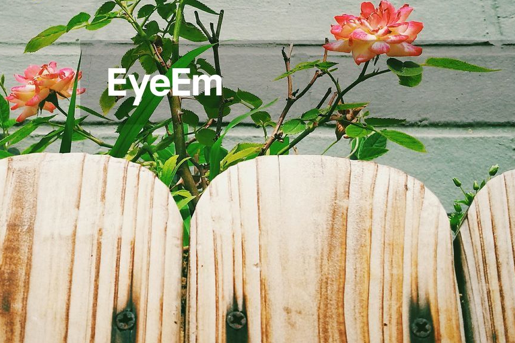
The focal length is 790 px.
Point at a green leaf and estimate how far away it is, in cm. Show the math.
Position in the image: (148, 107)
Edge pixels: (111, 155), (205, 44)
Size in pixels = √((205 - 111)² + (155 - 44)²) = 145 px
True size ≈ 8.9 cm
Depth = focal length · true size / size in pixels = 790 · 8.9 / 145 = 48.5 cm
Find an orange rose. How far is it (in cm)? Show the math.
Position in the image: (375, 32)
Edge pixels: (323, 45), (424, 27)
Size in pixels = √((424 - 323)² + (45 - 27)²) = 103 px
True size ≈ 6.3 cm
Depth = focal length · true size / size in pixels = 790 · 6.3 / 103 = 48.3 cm
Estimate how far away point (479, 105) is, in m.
0.684
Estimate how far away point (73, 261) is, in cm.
40.4
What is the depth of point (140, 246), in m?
0.406
